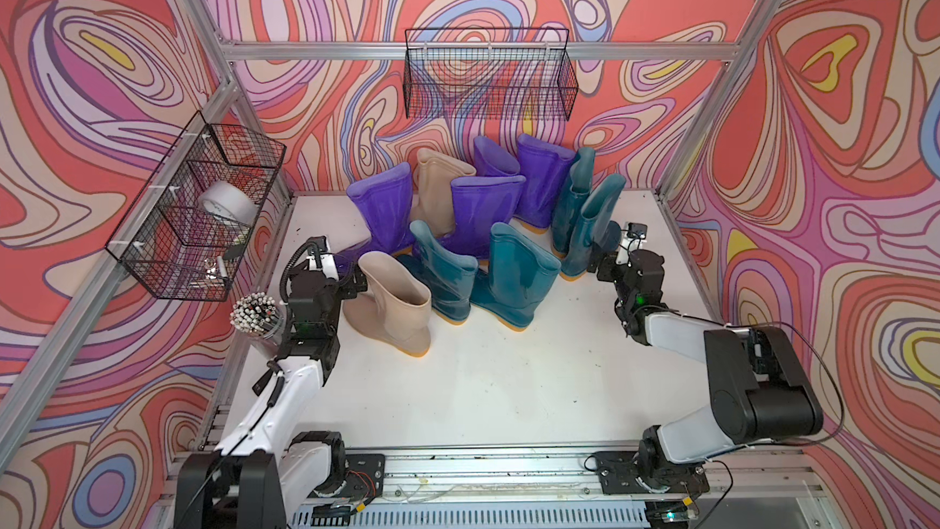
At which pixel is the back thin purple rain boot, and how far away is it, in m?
(491, 158), 0.982 m
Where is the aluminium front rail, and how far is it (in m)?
(518, 477), 0.764 m
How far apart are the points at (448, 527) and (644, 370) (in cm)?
52.1
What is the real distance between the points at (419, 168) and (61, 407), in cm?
72.0
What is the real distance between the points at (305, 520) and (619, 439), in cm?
61.9
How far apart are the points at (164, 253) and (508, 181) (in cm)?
68.6
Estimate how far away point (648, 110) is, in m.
1.054
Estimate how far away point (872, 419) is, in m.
0.639
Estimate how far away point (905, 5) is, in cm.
58.6
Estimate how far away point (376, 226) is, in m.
0.941
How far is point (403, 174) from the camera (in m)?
0.905
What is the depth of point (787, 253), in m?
0.795
